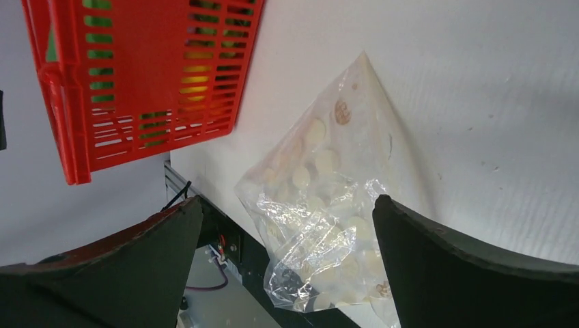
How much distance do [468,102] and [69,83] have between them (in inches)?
14.33

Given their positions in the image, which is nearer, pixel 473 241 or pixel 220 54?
pixel 473 241

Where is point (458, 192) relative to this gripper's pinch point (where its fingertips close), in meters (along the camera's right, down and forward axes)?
(0.151, 0.011, 0.098)

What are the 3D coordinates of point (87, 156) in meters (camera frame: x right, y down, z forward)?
(-0.229, -0.002, 0.350)

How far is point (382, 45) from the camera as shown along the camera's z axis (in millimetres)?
281

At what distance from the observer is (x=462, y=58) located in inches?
9.13

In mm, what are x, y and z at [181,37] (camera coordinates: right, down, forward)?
(-118, -141, 347)

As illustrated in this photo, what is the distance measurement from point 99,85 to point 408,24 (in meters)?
0.318

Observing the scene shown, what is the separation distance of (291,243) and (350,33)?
28.7cm

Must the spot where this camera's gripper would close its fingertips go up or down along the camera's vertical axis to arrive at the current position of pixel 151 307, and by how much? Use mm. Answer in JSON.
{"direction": "down", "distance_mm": 31}

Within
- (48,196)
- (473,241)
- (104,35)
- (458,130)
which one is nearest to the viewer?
(473,241)

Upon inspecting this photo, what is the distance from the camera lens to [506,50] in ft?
0.691

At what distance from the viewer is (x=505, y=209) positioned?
22.4cm

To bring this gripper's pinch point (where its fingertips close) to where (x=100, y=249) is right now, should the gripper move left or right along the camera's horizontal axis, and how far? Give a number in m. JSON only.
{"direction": "left", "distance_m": 0.049}

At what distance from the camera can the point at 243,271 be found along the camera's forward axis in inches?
22.04

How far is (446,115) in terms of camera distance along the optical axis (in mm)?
247

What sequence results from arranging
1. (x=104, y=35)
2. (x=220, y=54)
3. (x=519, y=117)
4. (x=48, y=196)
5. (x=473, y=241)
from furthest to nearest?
(x=48, y=196) → (x=220, y=54) → (x=104, y=35) → (x=519, y=117) → (x=473, y=241)

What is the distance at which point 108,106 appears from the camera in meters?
0.342

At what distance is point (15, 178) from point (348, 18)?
2.470ft

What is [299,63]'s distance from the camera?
0.367 m

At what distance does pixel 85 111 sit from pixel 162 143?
0.388 feet

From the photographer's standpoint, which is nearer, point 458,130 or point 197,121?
point 458,130

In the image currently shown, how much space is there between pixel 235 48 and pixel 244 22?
0.111ft

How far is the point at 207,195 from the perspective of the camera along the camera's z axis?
24.99 inches

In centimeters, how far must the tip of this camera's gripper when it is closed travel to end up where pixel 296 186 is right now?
25.6

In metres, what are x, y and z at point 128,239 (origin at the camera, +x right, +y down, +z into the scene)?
(-0.047, 0.025, 0.090)

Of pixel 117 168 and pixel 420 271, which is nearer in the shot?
pixel 420 271
